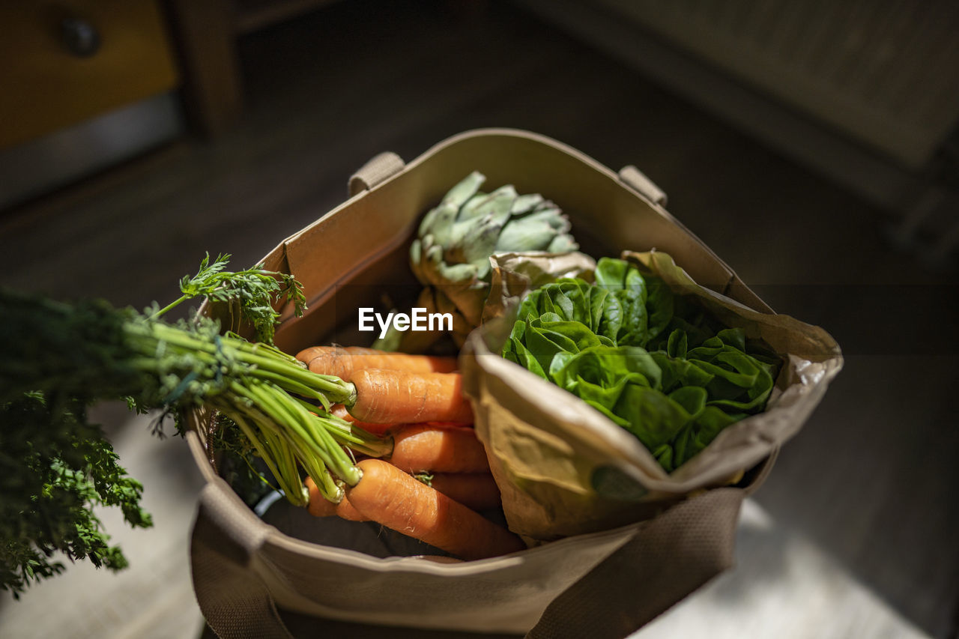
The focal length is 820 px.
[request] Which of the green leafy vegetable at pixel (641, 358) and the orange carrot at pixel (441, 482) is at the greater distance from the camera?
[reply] orange carrot
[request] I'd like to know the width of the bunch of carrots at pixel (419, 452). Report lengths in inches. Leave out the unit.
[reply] 5.5
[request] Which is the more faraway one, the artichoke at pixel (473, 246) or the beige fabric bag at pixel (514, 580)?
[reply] artichoke
